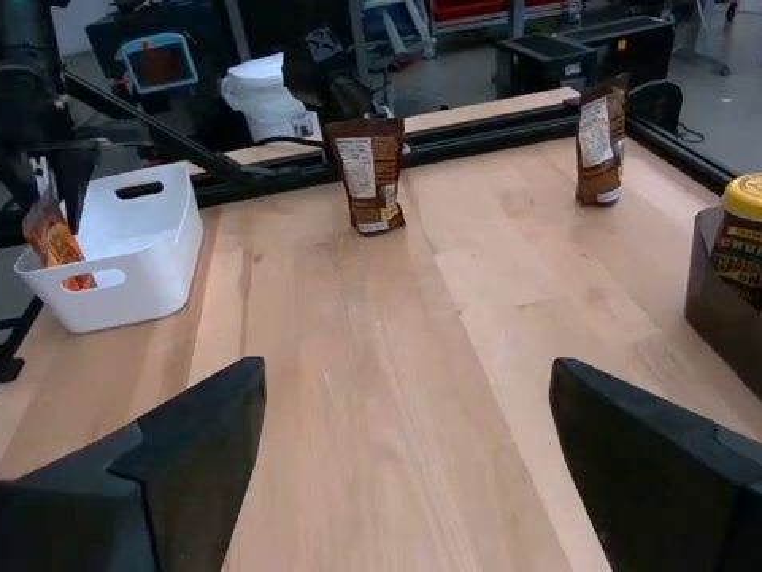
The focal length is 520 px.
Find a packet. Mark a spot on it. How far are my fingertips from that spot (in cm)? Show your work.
Where the fingertips would meet: at (410, 375), depth ≈ 10.9 cm
Packet: at (365, 140), depth ≈ 50.3 cm
Forward = object depth − fingertip depth = 50.3 − 10.9 = 39.4 cm
Right of the fingertips ≈ -0.5 cm
Down from the fingertips ≈ -16.2 cm
Straight-line distance = √(forward² + right² + down²) = √(39.4² + (-0.5)² + (-16.2)²) = 42.6 cm
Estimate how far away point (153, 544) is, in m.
0.060
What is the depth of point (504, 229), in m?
0.534
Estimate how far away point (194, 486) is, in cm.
7.1
